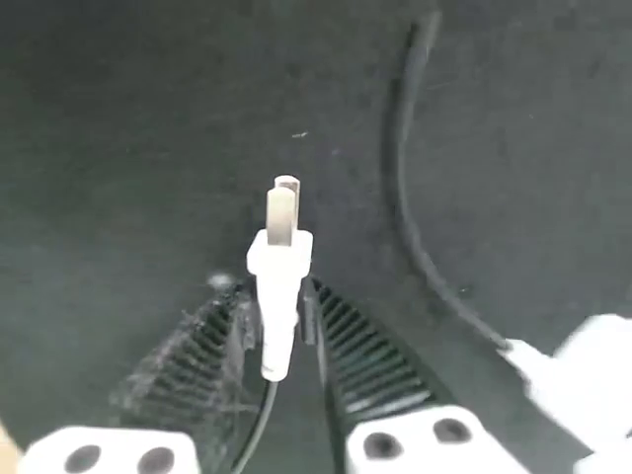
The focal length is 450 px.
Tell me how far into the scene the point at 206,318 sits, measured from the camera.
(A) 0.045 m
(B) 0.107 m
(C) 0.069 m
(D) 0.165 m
(B) 0.107 m
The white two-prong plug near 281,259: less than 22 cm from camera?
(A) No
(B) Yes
(B) Yes
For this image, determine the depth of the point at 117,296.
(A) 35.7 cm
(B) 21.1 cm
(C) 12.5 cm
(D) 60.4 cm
(C) 12.5 cm
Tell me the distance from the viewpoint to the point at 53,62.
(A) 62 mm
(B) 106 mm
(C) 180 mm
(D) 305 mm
(B) 106 mm
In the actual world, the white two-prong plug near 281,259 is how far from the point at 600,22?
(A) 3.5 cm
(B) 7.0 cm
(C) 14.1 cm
(C) 14.1 cm
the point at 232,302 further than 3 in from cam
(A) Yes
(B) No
(A) Yes
